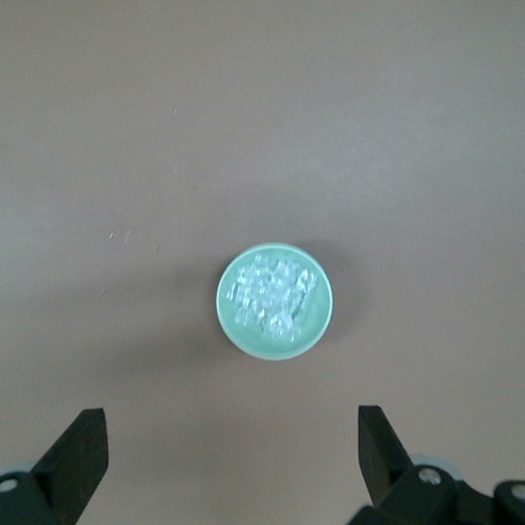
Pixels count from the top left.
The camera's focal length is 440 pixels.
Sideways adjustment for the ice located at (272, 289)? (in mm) right: 28
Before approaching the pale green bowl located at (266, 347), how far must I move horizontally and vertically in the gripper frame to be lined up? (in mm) right: 21; down: 93
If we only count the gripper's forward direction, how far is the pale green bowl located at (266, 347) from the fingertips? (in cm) 35.8
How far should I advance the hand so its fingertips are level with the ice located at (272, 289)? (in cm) 36.7
